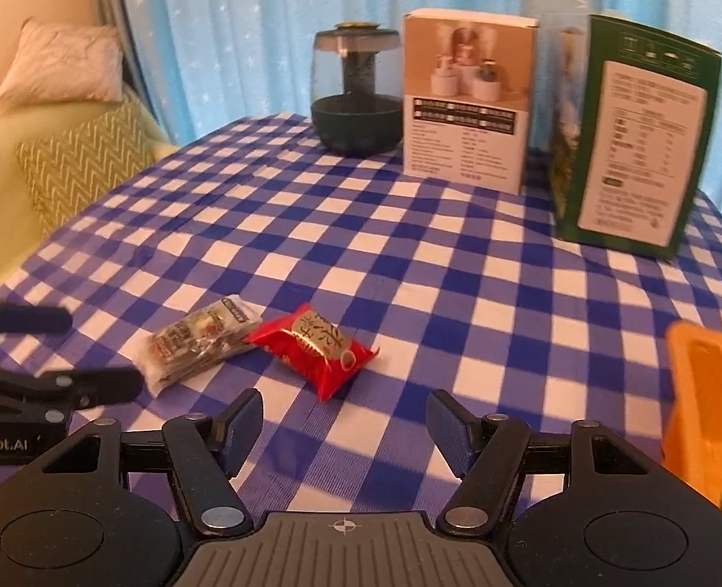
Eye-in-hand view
| straight-line distance the spot at pixel (122,91) to the spot at pixel (566,98) (inches) | 51.2 |
| camera range gap the spot at pixel (175,164) over the spot at pixel (108,250) (inches) | 6.5 |
| distance between the spot at pixel (477,50) and the spot at pixel (270,182) (inches) | 10.3 |
| Euclidean distance the spot at pixel (175,164) to the spot at pixel (379,448) (inches) | 19.4 |
| closest to lens, the spot at pixel (122,91) or the spot at pixel (379,448) | spot at pixel (379,448) |
| range to the spot at pixel (270,182) (inches) | 17.7 |
| the spot at pixel (566,98) range from camera (inches) | 12.6 |
